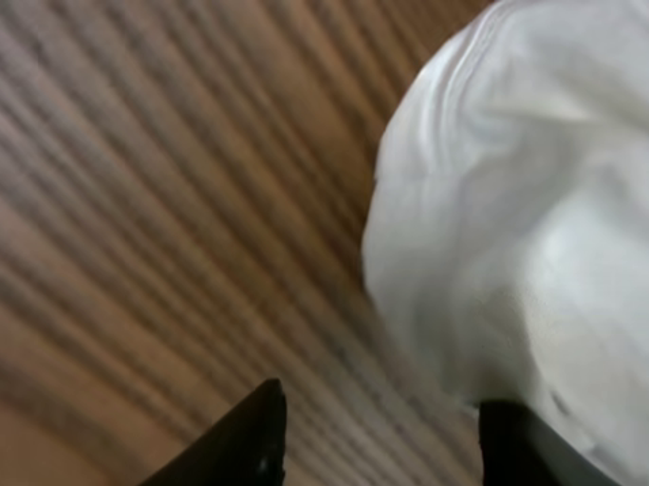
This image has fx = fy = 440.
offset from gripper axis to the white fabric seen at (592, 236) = right 53 millimetres / up 26 millimetres
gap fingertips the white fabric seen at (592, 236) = 66 millimetres
